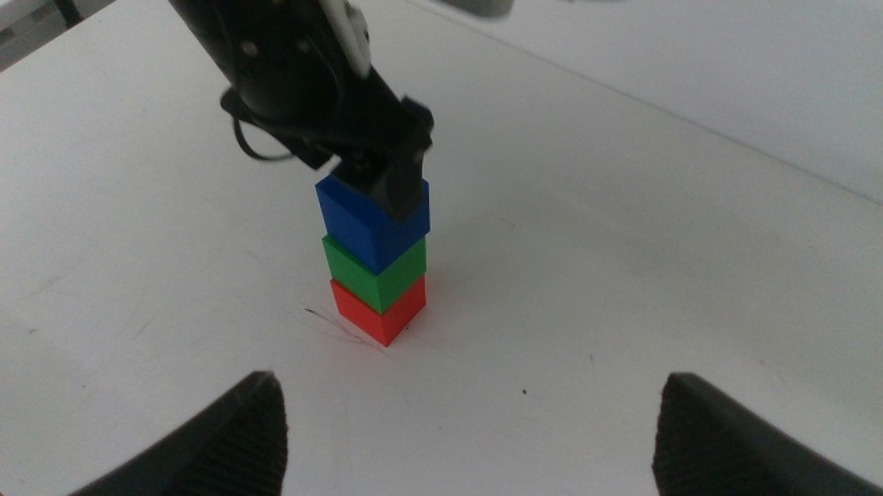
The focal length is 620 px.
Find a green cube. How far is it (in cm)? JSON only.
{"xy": [378, 288], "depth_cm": 41.6}
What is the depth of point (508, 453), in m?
0.445
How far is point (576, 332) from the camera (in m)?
0.500
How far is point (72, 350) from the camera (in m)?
0.490
